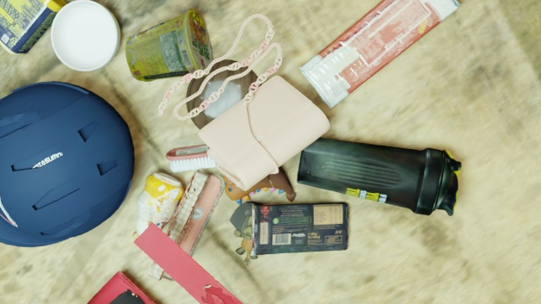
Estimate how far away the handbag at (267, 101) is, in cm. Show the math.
Edge pixels: (158, 114), (267, 18)
Real size: about 19.9 cm
Size in pixels = sqrt((267 - 158)^2 + (114 - 18)^2) = 145 px
Focal length: about 790 px
Depth = focal length * real size / size in pixels = 790 * 19.9 / 145 = 108.4 cm
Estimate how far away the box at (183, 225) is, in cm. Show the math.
Edge pixels: (211, 173), (158, 279)
Real size: about 18.2 cm
Size in pixels = sqrt((211 - 158)^2 + (279 - 173)^2) = 119 px
Depth = focal length * real size / size in pixels = 790 * 18.2 / 119 = 120.8 cm
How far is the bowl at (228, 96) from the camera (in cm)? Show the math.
Edge pixels: (191, 119), (255, 73)
Real size: about 11.9 cm
Size in pixels = sqrt((255 - 191)^2 + (119 - 73)^2) = 79 px
Depth = focal length * real size / size in pixels = 790 * 11.9 / 79 = 119.0 cm
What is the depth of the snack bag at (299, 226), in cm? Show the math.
Edge pixels: (253, 230), (348, 228)
Real size: about 14.1 cm
Size in pixels = sqrt((348 - 253)^2 + (230 - 228)^2) = 95 px
Depth = focal length * real size / size in pixels = 790 * 14.1 / 95 = 117.3 cm
